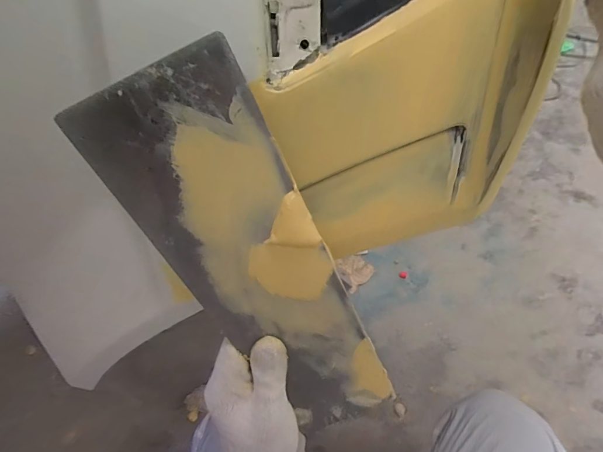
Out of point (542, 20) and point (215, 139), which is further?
point (542, 20)

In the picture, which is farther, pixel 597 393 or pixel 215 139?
pixel 597 393

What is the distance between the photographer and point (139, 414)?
0.90 m

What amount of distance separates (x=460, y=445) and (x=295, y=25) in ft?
2.03

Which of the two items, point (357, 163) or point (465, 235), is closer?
point (357, 163)

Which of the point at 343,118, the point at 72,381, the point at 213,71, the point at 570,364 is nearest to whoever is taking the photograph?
the point at 213,71

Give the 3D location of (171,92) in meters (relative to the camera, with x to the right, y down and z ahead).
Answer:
(-0.068, -0.070, 0.189)

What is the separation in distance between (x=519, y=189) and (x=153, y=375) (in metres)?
1.29

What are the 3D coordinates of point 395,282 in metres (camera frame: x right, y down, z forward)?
(0.285, 0.173, 1.095)

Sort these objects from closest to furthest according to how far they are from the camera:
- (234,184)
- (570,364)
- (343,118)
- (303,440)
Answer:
(234,184), (343,118), (303,440), (570,364)

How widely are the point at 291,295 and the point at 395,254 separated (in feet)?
3.08

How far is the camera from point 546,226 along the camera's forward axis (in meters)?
1.23

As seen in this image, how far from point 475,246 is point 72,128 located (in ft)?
3.93

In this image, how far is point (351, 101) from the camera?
249mm

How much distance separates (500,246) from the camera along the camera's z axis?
1.15 meters

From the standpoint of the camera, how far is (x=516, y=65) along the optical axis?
0.26 metres

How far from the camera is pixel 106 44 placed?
0.684 feet

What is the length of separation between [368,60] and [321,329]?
0.20 m

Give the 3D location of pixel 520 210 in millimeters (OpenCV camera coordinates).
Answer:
(765, -54, 1261)

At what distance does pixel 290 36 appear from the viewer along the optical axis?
0.23 m

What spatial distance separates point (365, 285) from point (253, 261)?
88.4 centimetres

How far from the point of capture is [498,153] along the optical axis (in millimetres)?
300

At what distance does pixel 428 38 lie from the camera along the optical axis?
237 millimetres
